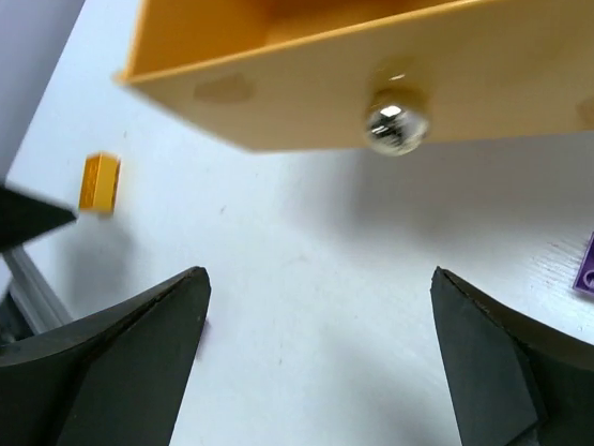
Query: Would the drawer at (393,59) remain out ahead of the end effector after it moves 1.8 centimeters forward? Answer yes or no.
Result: yes
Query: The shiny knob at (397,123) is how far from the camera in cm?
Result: about 13.8 centimeters
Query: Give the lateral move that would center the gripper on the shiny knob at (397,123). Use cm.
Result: right by 2.6 centimeters
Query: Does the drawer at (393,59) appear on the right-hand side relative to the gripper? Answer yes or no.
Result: yes
